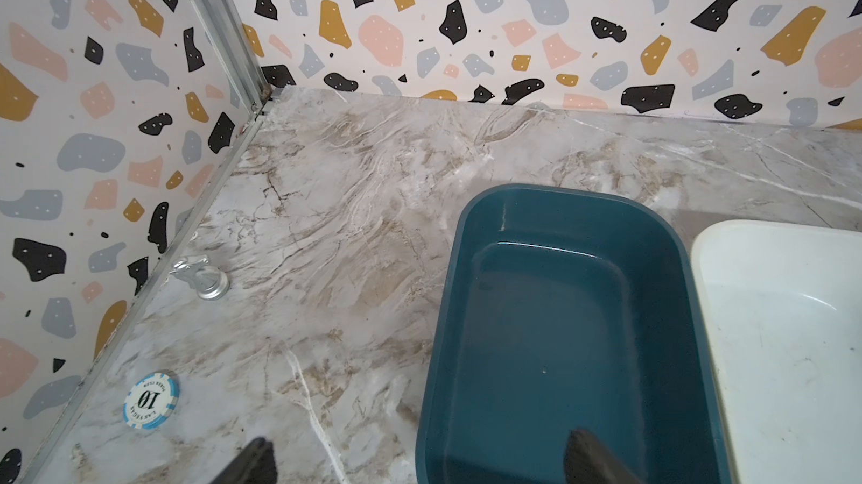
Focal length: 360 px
With respect to the fingers, the metal fitting at 201,278 is located on the left.
With respect to the fingers, the poker chip at 149,399 is located on the left.
The camera is separated from the metal fitting at 201,278 by 0.32 metres.
In the gripper's forward direction, the gap from the tips to the poker chip at 149,399 measures 0.14 metres.
